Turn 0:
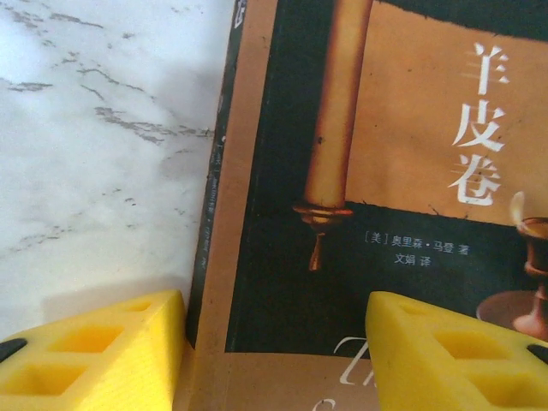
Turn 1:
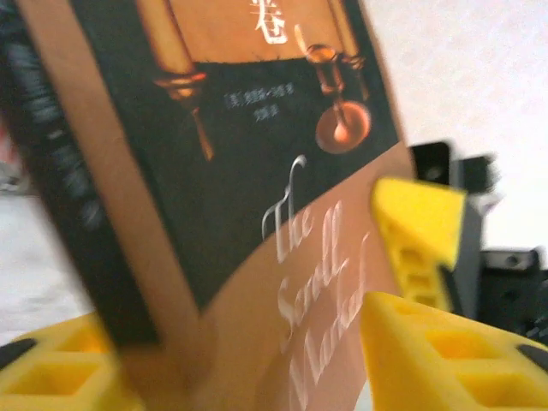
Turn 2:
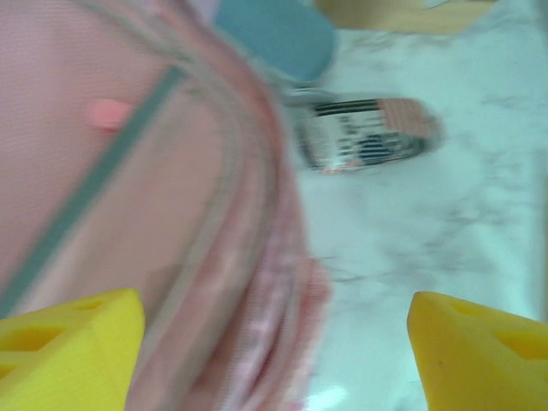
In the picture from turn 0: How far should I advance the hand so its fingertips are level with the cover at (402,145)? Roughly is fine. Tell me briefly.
Roughly 1in.
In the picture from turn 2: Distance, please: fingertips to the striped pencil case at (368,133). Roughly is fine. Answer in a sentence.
The gap is 9in.
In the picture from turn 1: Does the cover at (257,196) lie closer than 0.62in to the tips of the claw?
Nope.
